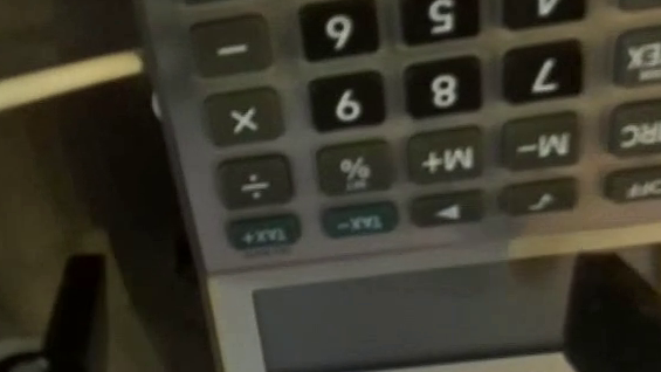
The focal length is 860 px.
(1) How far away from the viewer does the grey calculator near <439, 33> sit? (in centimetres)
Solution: 15.4
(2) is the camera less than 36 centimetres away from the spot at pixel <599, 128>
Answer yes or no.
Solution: Yes.
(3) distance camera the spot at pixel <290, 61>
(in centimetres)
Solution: 15.3
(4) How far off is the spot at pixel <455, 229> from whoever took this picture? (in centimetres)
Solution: 17.6
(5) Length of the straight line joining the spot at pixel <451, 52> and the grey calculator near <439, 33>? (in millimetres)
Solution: 4
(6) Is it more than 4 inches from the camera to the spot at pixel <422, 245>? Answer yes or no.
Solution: Yes.
